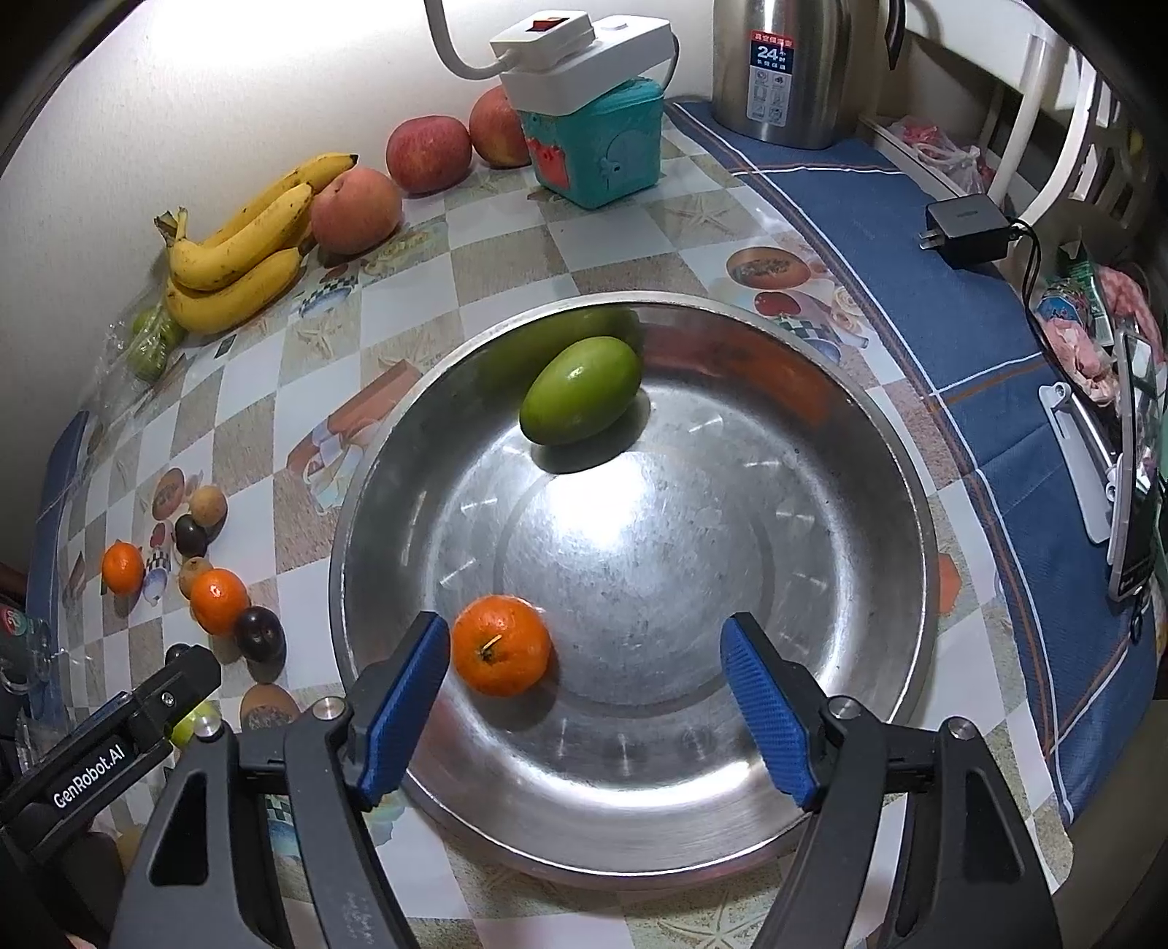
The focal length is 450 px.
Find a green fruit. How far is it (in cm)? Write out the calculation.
Pixel: (590, 383)
Endpoints: (533, 441), (628, 345)
Span in the image = √((628 − 533)² + (441 − 345)²) = 135 px
Physical span ≈ 5.6 cm
Depth = focal length × physical span ÷ span in the image = 450 × 5.6 ÷ 135 = 18.7 cm
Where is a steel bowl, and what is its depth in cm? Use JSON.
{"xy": [752, 482], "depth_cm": 18.3}
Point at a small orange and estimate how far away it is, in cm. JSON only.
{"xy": [501, 644], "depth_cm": 14.5}
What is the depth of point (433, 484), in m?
0.19
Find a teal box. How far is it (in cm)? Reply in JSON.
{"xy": [593, 156], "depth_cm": 21.7}
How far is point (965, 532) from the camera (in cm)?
15.9
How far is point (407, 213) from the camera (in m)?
0.29
